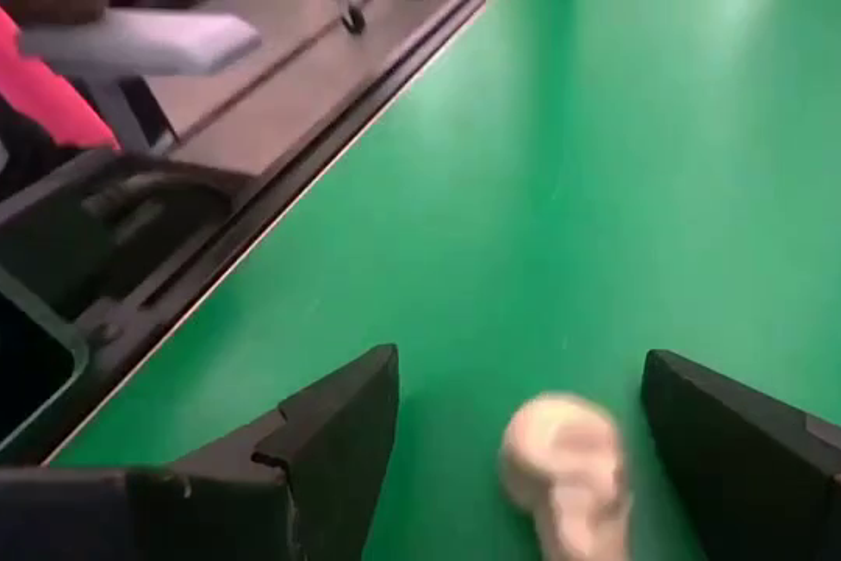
gripper lateral delta to the cream skull trinket ... 3 mm to the right
depth at the cream skull trinket ... 82 mm
